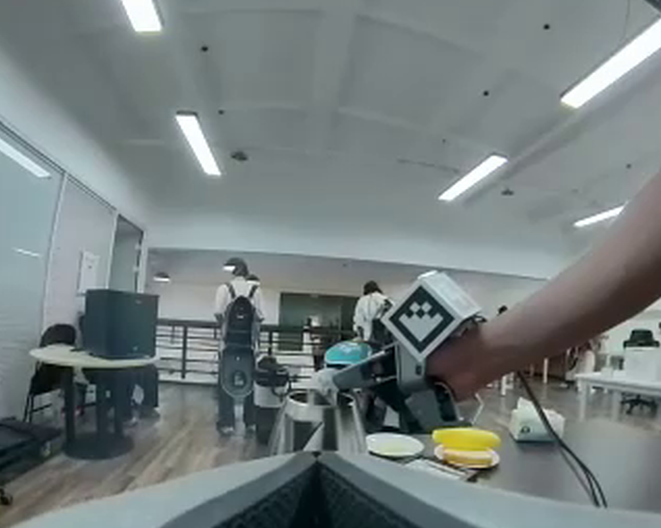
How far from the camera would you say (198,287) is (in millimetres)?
5458

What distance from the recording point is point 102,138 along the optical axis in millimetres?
3014

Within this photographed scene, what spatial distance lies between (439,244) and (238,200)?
3410 mm

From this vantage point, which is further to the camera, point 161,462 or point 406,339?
point 161,462

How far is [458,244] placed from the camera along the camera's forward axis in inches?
208.29

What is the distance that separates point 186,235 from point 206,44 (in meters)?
2.82

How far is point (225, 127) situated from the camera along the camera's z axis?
13.801 feet

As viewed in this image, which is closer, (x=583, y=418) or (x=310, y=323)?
(x=583, y=418)

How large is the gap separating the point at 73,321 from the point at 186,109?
111.60 inches

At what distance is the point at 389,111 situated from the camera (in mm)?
3797

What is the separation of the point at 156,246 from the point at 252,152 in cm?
214.0

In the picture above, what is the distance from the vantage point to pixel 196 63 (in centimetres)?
298.5

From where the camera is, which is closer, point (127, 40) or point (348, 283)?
point (127, 40)

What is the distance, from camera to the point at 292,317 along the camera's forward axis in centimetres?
537.4

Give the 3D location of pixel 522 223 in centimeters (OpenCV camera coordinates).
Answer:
(366.3, -83.8, 553.9)

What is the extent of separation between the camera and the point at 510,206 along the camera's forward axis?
5457 mm

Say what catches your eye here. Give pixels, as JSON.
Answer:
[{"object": "table", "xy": [622, 464]}]

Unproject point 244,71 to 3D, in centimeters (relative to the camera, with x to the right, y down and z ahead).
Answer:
(-94.0, -217.0, 322.2)
